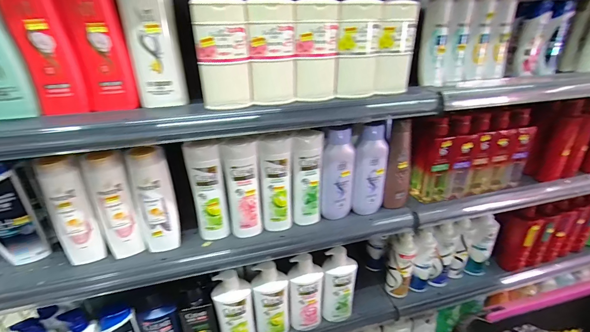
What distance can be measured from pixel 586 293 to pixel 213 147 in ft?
3.479

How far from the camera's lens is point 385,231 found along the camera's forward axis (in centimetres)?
73.2

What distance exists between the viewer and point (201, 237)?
2.106 ft

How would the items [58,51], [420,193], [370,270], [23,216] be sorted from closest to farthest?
[58,51]
[23,216]
[420,193]
[370,270]

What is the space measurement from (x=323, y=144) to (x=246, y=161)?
16.4 cm

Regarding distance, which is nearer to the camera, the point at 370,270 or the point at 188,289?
the point at 188,289

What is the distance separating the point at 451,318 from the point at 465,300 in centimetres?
8.5

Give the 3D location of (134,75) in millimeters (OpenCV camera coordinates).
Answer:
(-261, -147, 480)

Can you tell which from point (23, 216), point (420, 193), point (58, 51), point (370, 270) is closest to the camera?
point (58, 51)

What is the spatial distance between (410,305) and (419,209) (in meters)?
0.351

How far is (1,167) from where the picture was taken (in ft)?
1.731

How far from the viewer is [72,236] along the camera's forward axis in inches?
21.50

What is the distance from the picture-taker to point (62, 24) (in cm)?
42.2

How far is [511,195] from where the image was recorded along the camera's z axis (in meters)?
0.874

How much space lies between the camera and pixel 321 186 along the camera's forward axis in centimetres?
65.6

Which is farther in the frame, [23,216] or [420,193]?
[420,193]

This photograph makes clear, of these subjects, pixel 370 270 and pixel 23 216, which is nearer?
pixel 23 216

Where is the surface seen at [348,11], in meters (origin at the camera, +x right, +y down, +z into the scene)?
(0.089, -0.255, 0.487)

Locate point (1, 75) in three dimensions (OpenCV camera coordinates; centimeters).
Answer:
(-41.7, -12.8, 42.0)

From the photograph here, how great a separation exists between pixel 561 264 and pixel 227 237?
123.0 centimetres

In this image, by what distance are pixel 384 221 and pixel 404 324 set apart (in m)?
0.512

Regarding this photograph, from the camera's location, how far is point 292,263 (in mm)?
741

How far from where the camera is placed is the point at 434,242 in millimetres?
875
